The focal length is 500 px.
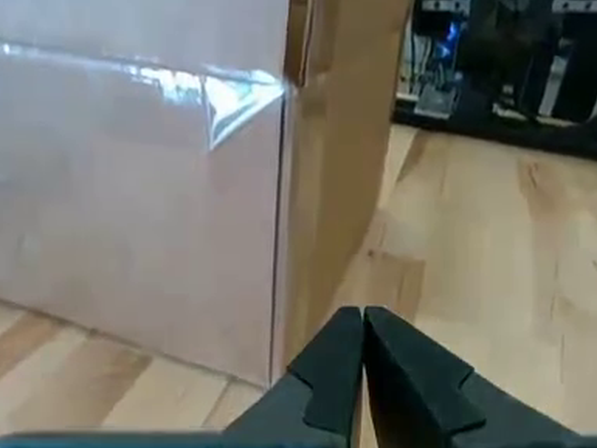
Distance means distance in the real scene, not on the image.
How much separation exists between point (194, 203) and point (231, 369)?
9.8 centimetres

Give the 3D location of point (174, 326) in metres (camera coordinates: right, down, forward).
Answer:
(-0.068, 0.057, 0.278)

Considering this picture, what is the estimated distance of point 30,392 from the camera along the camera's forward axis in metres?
0.26

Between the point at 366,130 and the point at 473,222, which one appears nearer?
the point at 366,130

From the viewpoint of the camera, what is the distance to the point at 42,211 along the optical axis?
0.28m

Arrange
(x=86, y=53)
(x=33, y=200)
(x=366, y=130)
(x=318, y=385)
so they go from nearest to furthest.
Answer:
(x=318, y=385)
(x=86, y=53)
(x=33, y=200)
(x=366, y=130)

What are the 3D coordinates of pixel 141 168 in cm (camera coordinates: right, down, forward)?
(-7.4, -2.6, 24.2)

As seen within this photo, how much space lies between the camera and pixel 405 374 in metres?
0.07

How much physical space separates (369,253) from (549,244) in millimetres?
158

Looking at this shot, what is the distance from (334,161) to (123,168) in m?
0.11

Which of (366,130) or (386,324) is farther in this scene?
(366,130)

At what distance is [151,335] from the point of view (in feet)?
0.94

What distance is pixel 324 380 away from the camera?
69 mm

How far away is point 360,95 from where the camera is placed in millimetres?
293

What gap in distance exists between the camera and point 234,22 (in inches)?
7.52

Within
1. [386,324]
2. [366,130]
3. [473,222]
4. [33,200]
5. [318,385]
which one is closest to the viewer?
[318,385]

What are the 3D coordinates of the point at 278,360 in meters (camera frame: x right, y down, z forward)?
(-0.011, 0.073, 0.268)

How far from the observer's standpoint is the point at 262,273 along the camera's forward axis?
9.59 inches

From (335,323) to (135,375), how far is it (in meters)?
0.21

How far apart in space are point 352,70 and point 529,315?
200mm

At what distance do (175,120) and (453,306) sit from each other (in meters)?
0.22

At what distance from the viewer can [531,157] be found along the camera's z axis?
582mm

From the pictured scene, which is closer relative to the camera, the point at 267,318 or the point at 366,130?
the point at 267,318
